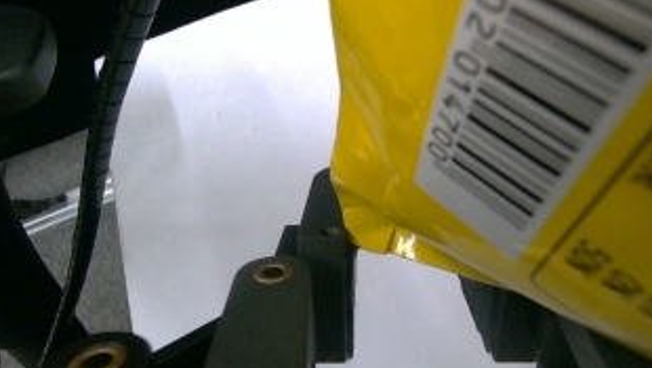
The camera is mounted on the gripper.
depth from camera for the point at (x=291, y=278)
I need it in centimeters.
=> approximately 7.4 centimeters
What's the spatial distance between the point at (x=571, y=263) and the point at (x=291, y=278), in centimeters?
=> approximately 4.2 centimeters
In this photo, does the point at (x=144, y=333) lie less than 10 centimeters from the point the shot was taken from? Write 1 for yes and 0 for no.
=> 0
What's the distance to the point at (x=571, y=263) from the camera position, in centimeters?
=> approximately 5.3 centimeters
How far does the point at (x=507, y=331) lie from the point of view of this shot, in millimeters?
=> approximately 82 millimeters
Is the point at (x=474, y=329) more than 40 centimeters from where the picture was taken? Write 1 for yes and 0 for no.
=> 0
